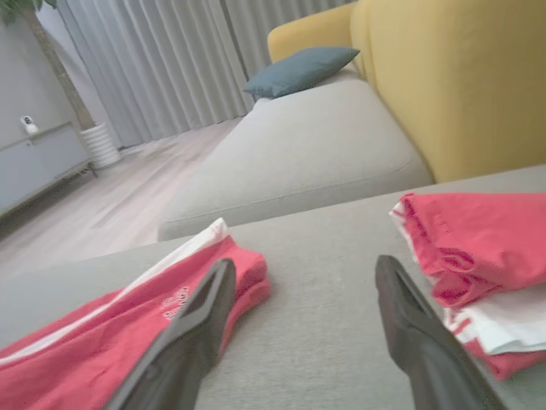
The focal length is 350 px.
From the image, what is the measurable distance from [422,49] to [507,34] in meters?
0.159

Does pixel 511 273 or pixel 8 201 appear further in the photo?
pixel 8 201

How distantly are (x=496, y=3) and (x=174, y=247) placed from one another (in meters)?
0.520

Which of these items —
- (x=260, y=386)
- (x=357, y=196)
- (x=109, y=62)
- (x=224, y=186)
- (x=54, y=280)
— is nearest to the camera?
(x=260, y=386)

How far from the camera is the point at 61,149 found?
2861 mm

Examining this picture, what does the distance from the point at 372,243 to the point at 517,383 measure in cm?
17.3

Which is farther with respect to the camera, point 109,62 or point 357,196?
point 109,62

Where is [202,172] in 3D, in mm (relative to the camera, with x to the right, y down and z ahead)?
(-165, -74, 850)

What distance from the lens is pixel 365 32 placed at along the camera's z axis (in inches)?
60.88

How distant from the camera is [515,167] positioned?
1.639ft

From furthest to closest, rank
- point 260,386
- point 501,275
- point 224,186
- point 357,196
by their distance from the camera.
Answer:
point 224,186 → point 357,196 → point 260,386 → point 501,275

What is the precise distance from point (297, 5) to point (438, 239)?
369.0 centimetres

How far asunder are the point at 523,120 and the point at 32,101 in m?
3.662

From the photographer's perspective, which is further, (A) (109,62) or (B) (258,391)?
(A) (109,62)

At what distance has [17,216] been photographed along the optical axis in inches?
108.60

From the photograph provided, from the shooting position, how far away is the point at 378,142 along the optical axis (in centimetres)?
70.4

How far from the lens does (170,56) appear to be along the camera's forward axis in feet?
12.342

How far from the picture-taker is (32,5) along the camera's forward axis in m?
3.053

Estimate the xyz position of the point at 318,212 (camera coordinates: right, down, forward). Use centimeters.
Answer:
(5.9, 1.0, 44.7)

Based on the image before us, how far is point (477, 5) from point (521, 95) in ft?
0.433

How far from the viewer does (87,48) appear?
383.7 cm

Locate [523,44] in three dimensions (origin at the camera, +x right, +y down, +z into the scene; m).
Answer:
(0.320, -0.207, 0.435)

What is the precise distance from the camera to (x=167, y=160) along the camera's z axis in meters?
2.909
